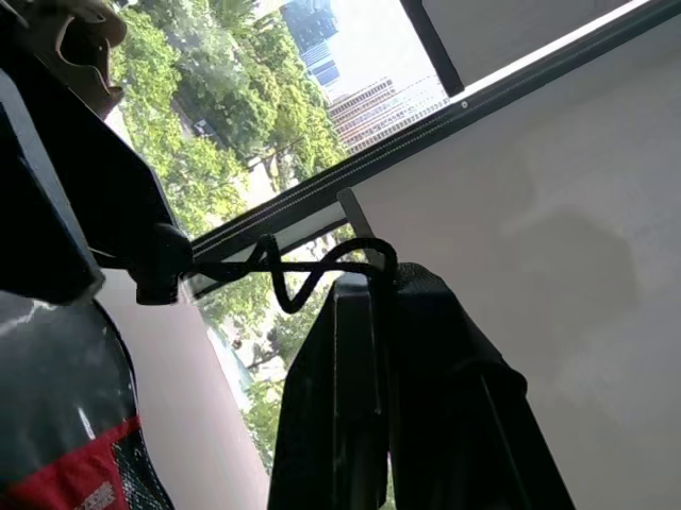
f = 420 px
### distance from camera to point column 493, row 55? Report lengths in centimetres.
61.0 centimetres

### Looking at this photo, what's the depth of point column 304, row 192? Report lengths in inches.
27.0 inches

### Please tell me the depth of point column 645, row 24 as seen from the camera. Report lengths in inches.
22.9 inches

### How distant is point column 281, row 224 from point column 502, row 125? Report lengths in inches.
14.8 inches

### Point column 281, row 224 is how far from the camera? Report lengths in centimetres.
71.0 centimetres

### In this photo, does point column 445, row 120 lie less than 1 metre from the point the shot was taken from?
Yep

